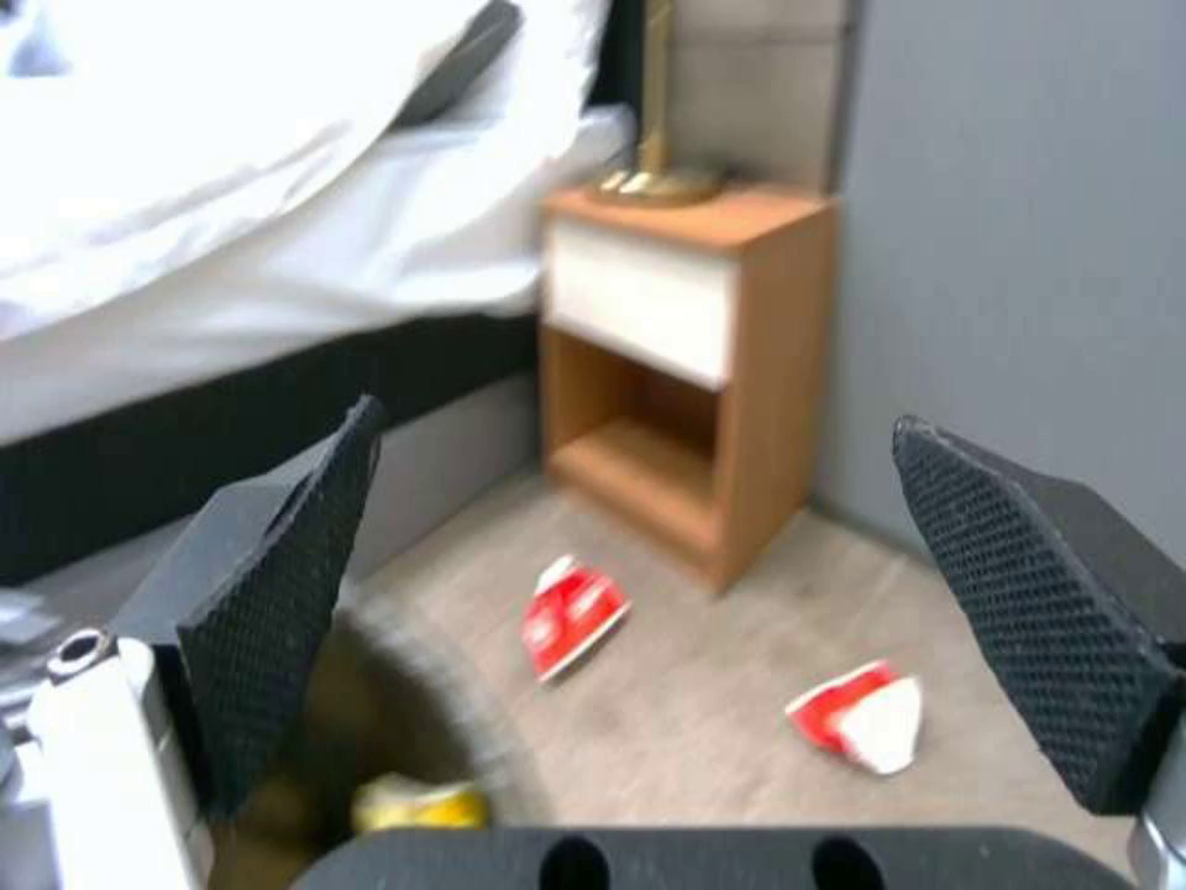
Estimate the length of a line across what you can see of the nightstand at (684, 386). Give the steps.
Physical span ≈ 52.7 cm
Edges: (541, 382), (825, 391)
Span in the image = sqrt((825 - 541)^2 + (391 - 382)^2) = 284 px
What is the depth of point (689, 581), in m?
1.027
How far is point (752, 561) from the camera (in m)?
1.059
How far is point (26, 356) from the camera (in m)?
0.613
